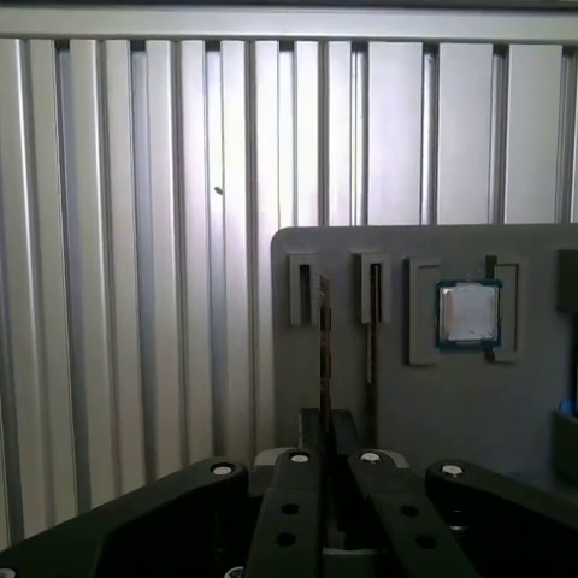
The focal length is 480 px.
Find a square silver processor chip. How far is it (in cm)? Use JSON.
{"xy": [466, 304], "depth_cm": 25.1}
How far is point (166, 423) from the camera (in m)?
0.271
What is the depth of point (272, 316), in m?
0.262
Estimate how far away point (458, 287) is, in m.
0.251
